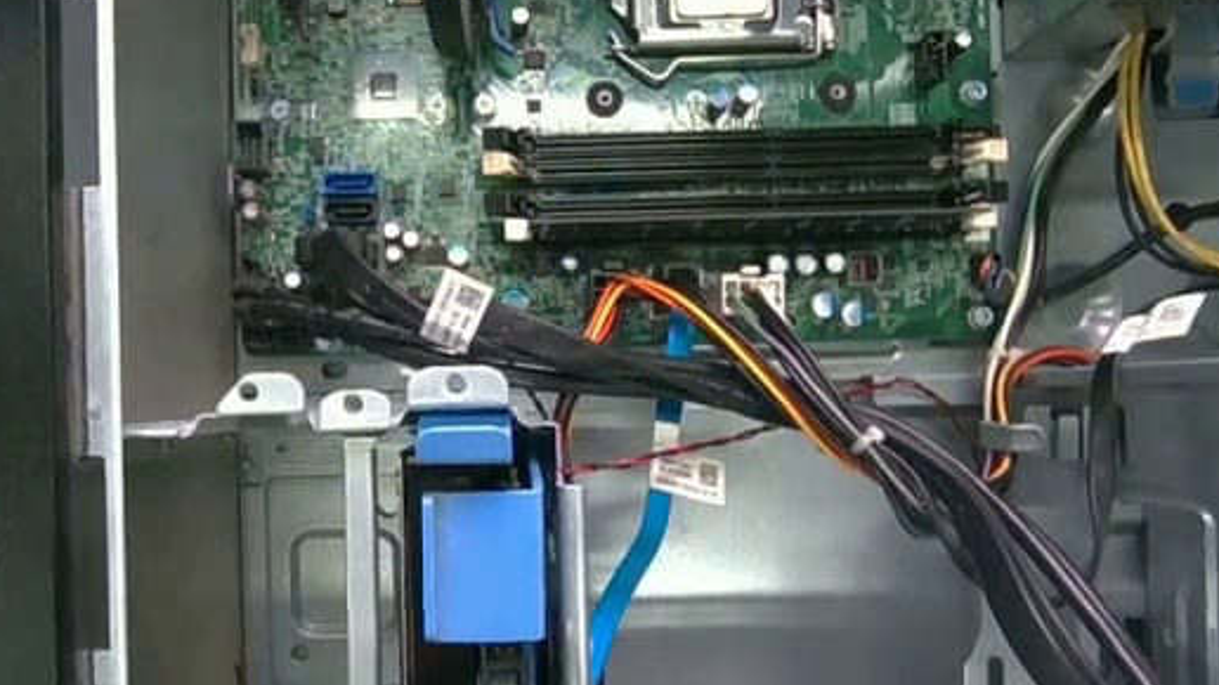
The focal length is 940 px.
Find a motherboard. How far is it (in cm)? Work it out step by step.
Position in the image: (551, 53)
Edges: (235, 79), (991, 79)
Size in the image = 991 - 235 = 756 px
Actual size ≈ 24.6 cm
Distance = focal length · actual size / size in the image = 940 · 24.6 / 756 = 30.6 cm
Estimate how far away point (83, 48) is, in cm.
15.4
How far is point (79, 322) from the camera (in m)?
0.15
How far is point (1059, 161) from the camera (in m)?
0.29
